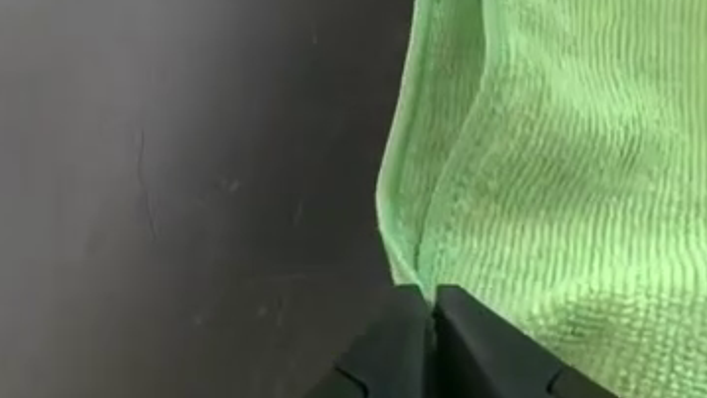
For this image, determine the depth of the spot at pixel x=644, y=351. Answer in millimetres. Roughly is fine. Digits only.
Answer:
127
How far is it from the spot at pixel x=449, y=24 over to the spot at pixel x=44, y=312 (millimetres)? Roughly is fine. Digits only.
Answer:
188
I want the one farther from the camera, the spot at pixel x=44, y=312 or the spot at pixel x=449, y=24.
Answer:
spot at pixel x=44, y=312
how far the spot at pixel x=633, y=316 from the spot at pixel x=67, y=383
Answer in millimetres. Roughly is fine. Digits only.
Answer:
193
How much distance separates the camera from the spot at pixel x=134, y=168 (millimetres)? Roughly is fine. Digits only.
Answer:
261
